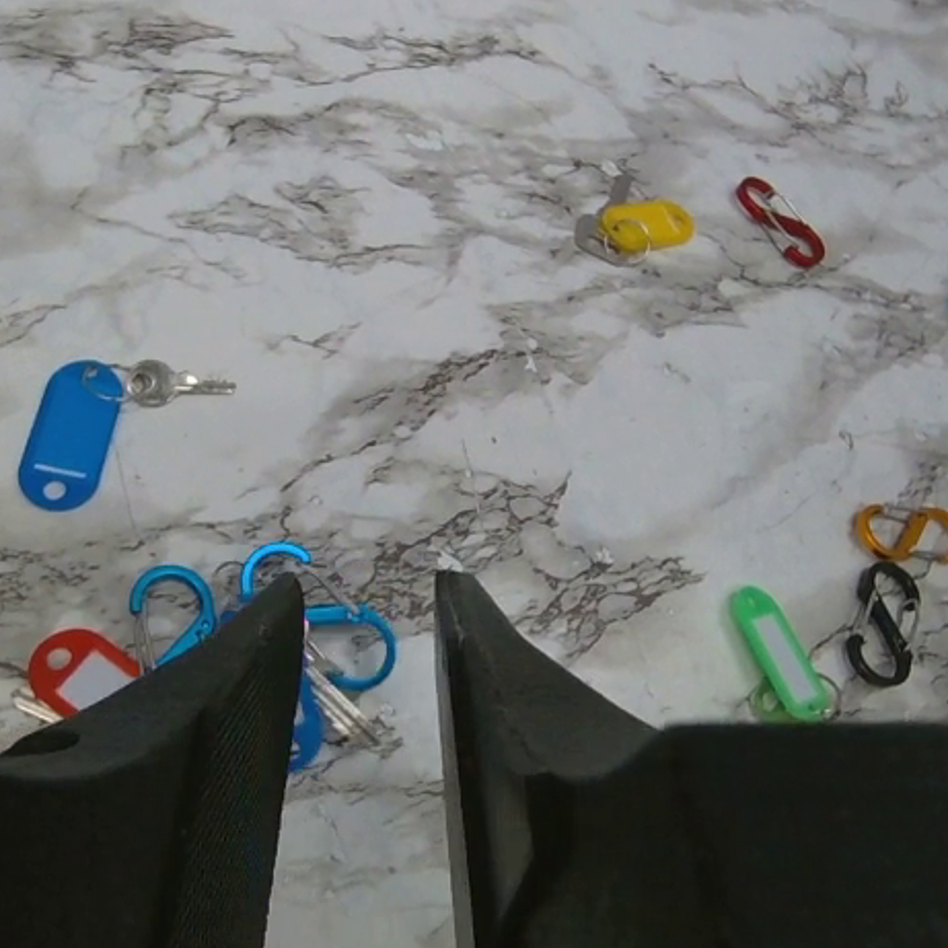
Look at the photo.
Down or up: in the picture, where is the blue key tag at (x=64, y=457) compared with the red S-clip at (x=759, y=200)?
down

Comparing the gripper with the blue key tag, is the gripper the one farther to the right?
yes

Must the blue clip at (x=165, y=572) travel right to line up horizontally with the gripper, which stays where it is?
yes

